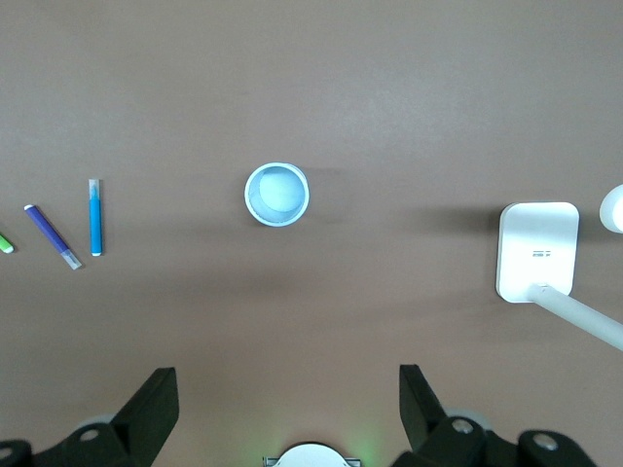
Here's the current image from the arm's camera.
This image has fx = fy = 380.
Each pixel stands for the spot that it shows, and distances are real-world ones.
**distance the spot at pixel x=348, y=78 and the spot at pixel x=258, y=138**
171 millimeters

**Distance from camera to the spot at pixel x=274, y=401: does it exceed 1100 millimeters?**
nope

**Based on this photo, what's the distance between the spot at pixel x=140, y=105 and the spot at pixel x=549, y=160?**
664 millimeters

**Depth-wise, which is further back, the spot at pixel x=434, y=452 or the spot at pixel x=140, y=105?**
the spot at pixel x=140, y=105

